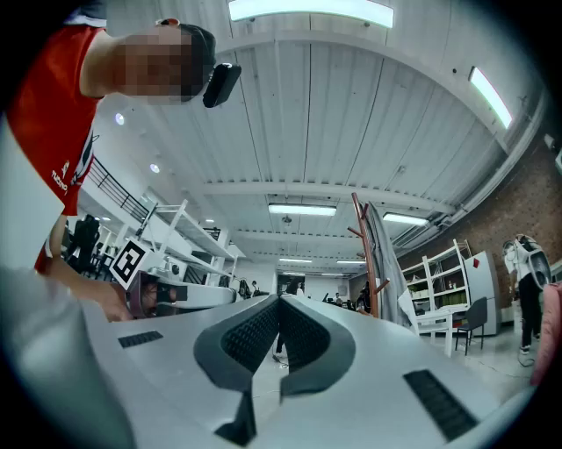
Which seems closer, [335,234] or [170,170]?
[170,170]

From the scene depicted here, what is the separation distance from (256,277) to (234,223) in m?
2.765

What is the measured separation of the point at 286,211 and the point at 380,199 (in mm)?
1741

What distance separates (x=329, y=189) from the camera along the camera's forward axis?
6.901 ft

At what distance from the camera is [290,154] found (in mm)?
1769

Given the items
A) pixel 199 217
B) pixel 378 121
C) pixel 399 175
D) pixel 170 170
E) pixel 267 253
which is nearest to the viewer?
pixel 378 121

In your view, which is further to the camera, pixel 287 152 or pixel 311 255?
pixel 311 255

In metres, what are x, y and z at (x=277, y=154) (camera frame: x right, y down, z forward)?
(-0.045, -1.016, 1.787)

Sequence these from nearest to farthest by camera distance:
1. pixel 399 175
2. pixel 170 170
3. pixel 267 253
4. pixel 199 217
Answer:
pixel 399 175 < pixel 170 170 < pixel 199 217 < pixel 267 253

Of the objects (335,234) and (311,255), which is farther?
(311,255)

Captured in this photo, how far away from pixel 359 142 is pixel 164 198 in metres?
4.417

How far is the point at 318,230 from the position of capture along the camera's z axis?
3.478m

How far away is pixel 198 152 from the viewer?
178.3 cm

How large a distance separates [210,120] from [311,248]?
4.368 metres

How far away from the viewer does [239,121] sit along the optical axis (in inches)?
54.91

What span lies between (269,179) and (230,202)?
110.6 centimetres

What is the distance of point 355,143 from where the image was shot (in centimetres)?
147.1

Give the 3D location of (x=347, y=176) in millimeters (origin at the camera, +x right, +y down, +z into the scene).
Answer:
(1073, -783, 1953)

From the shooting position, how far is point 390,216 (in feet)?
6.756

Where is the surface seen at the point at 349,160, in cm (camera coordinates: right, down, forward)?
(100.2, -94.7, 169.6)

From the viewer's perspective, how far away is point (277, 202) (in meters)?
2.664

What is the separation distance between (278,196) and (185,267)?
3.979 m

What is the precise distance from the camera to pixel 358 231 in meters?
3.272
